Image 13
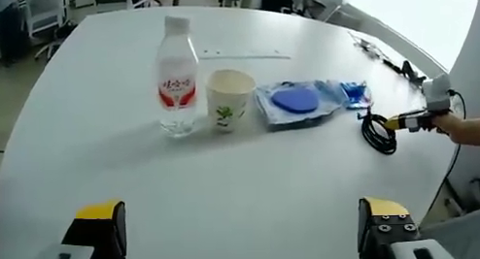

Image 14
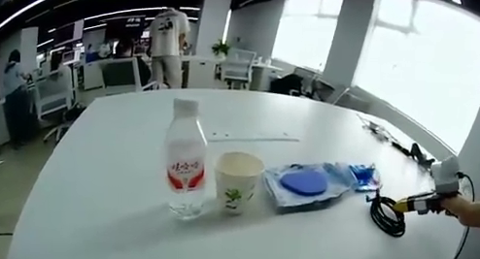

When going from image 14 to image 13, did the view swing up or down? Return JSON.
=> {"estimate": "down"}
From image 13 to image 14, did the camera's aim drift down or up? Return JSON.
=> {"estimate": "up"}
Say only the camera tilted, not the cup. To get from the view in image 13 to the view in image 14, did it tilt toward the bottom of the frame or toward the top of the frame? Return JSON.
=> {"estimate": "toward the top of the frame"}
